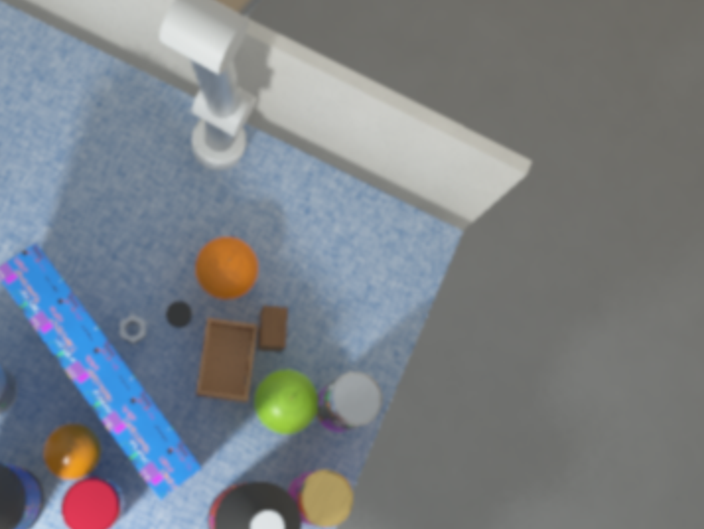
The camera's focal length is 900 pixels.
- the spot at pixel x=215, y=324 range from camera (mm): 1203
- lens-to-can at x=350, y=401 distance (mm): 1104
- the bottle at x=255, y=524 camera range (mm): 866
- Distance (the can at x=350, y=401, the bottle at x=255, y=524) (mm): 268
- the spot at pixel x=208, y=277 depth (from camera) (mm): 1164
- sensor-to-spot at pixel x=336, y=407 distance (mm): 1099
- camera-nearest of the spot at pixel x=60, y=458 and the spot at pixel x=535, y=320: spot at pixel x=60, y=458
- the spot at pixel x=34, y=360 depth from viewpoint (mm): 1159
